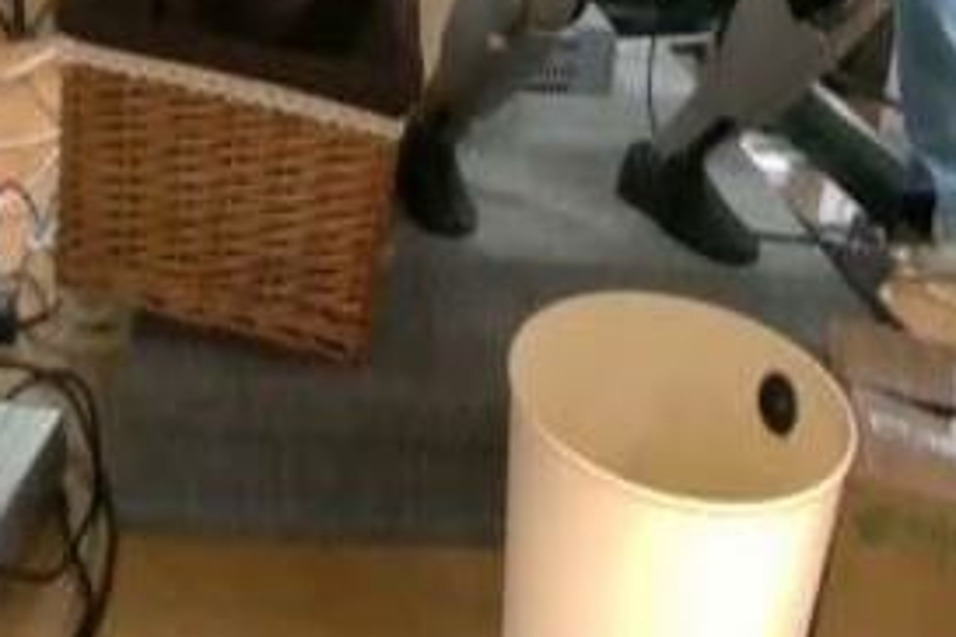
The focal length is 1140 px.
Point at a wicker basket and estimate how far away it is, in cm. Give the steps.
Location: (225, 201)
Edge pixels: (64, 170), (383, 239)
Apparent span = sqrt((383 - 64)^2 + (239 - 170)^2) = 326 px
Physical span ≈ 29.1 cm
Depth = focal length * physical span / apparent span = 1140 * 29.1 / 326 = 101.8 cm
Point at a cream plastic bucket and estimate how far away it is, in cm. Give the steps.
Location: (670, 516)
Edge pixels: (507, 589), (815, 597)
Apparent span = sqrt((815 - 507)^2 + (597 - 589)^2) = 308 px
Physical span ≈ 19.4 cm
Depth = focal length * physical span / apparent span = 1140 * 19.4 / 308 = 71.8 cm
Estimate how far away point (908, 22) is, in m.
1.599
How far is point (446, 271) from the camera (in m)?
1.232
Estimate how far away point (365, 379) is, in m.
1.045
